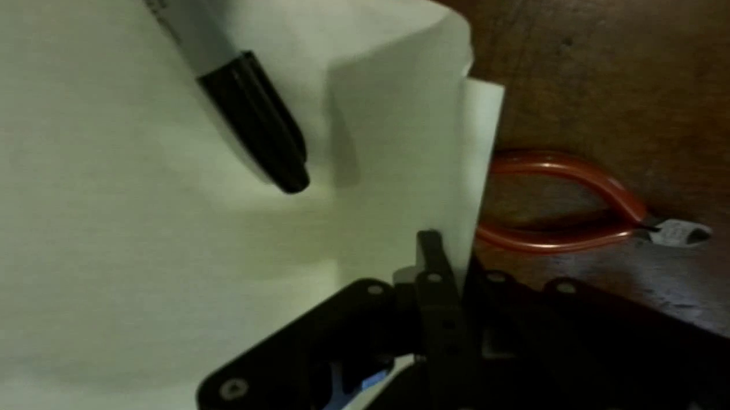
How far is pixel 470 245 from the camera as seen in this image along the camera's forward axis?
146mm

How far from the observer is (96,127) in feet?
0.489

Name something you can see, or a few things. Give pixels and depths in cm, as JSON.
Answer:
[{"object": "black cap", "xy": [255, 120], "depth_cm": 13.3}]

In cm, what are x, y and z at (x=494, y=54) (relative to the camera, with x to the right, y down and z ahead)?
(4.4, -5.1, 14.4)

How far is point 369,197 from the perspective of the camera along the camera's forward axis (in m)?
0.173

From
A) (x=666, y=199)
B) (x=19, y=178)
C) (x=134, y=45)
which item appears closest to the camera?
(x=134, y=45)

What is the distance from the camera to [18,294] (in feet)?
0.617

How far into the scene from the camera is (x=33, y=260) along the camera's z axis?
0.585 feet

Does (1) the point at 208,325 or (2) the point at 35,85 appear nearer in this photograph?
(2) the point at 35,85

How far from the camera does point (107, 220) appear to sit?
17.1 cm

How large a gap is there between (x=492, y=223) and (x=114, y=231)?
0.159 meters

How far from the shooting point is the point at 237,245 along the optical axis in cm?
18.3

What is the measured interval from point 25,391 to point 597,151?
30.0 centimetres

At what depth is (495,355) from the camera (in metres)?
0.111

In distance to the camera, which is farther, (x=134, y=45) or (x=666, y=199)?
(x=666, y=199)

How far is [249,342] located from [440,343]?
0.482 ft

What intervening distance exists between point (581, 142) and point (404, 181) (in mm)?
71

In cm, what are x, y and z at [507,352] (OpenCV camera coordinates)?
(3.5, 3.7, 10.5)
